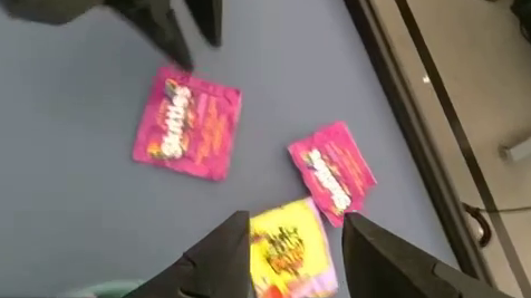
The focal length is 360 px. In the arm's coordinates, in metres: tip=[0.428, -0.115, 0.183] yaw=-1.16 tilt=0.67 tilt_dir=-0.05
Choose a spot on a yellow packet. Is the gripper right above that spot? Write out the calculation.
Yellow packet: pixel (286, 252)
Spot straight below the gripper: (199, 236)
Error right in the picture ≈ 0.070 m
Error up in the picture ≈ -0.012 m
Picture right, in the arm's axes = (cos(yaw), sin(yaw)) = (cos(-1.16), sin(-1.16)) = (0.399, -0.917)
Picture up, in the arm's axes = (-sin(yaw), cos(yaw)) = (0.917, 0.399)
Move = error right × picture right + error up × picture up = 0.070 × (0.399, -0.917) + (-0.012) × (0.917, 0.399) = (0.017, -0.069) m
New position = tip + move = (0.428, -0.115) + (0.017, -0.069) = (0.445, -0.184) m
Distance to move = √(0.017² + (-0.069)²) = 0.071 m
Lined up (within 0.02 m)? 0.071 ≥ 0.02, so no
